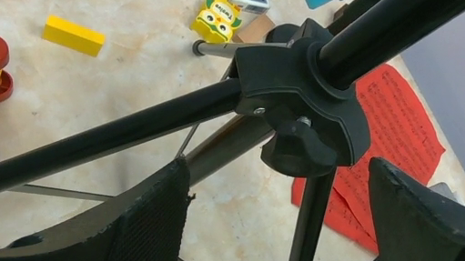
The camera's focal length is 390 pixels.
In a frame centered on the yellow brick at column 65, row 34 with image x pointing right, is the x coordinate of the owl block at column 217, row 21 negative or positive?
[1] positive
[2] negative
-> [1]
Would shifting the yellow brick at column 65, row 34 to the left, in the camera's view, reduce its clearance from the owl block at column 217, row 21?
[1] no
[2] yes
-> [1]
